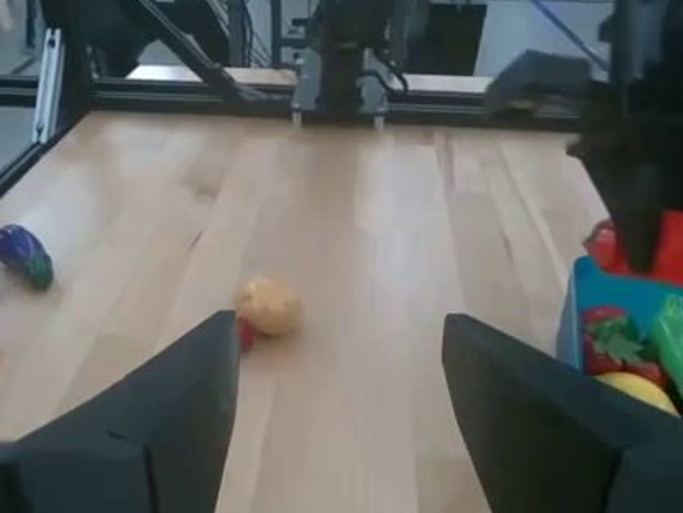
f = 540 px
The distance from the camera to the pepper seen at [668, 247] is 29 cm.
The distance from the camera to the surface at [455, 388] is 10 cm.
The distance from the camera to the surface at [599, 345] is 35 cm.
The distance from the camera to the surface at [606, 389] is 8 cm.
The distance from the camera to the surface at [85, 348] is 38 cm.
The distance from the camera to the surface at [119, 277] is 45 cm.
